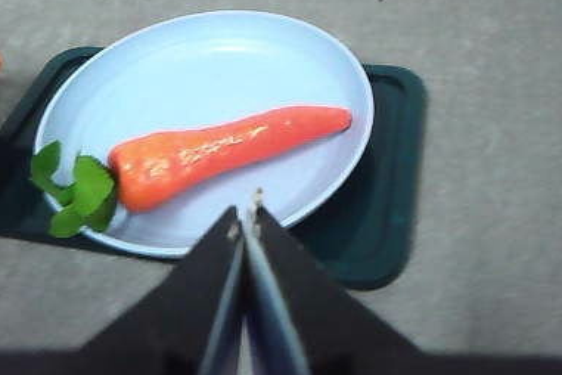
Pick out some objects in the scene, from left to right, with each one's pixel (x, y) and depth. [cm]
- orange carrot: [151, 169], 35.0 cm
- light blue plate: [204, 70], 45.2 cm

